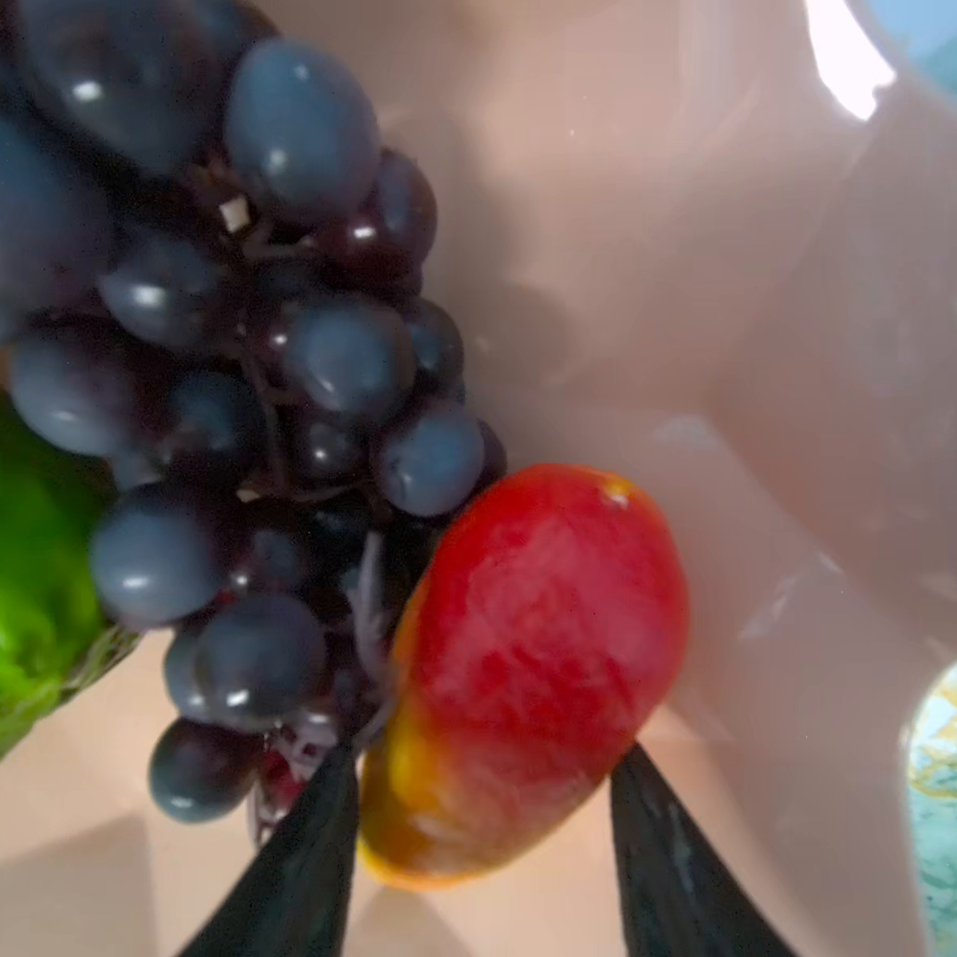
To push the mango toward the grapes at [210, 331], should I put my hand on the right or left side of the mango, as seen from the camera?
right
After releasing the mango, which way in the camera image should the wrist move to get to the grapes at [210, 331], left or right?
left
